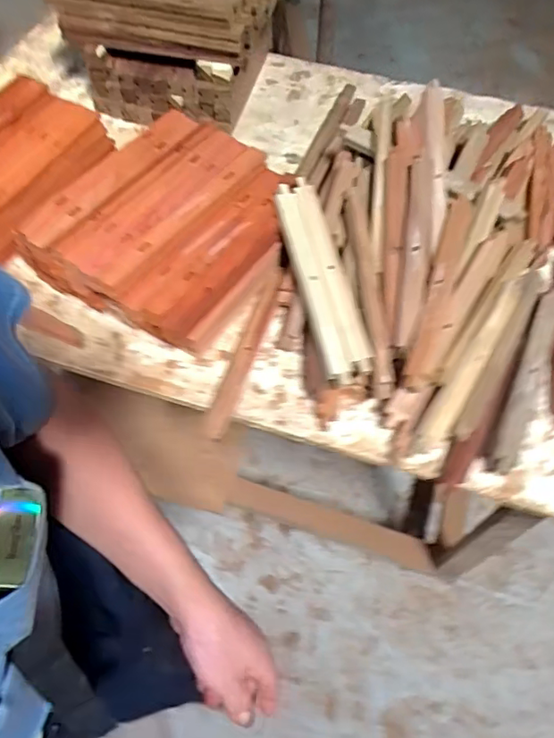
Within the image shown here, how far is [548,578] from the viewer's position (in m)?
1.360

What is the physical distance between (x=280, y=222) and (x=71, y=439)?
48.0 cm

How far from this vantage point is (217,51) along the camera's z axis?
0.940 meters

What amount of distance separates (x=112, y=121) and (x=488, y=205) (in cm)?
68.5

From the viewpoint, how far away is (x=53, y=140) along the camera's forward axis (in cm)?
88.3

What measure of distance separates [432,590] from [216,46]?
122.8cm

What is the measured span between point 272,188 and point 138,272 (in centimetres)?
24.1

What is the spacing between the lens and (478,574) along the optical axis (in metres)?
1.321

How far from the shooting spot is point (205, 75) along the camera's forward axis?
3.168 feet

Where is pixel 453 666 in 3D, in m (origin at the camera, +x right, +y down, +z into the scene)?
(0.394, 0.665, 1.261)

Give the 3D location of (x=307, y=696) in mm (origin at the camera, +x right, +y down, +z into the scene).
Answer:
(66, 703, 1212)

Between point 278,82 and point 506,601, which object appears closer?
point 278,82

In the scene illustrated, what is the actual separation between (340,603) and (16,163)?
3.677ft

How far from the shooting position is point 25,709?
16.11 inches

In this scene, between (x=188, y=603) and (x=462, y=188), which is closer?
(x=188, y=603)

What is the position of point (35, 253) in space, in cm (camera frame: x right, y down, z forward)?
(-32.9, -15.7, 76.8)

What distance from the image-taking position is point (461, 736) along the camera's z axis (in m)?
1.188

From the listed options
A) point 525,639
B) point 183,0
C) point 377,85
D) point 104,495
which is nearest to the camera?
point 104,495

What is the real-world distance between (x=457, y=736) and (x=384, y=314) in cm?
97.5

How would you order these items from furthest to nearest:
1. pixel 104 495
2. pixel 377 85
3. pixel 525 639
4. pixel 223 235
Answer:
pixel 525 639, pixel 377 85, pixel 223 235, pixel 104 495

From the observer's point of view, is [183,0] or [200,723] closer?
[183,0]

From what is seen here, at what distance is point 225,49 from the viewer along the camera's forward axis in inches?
36.89

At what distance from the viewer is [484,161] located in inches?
36.09
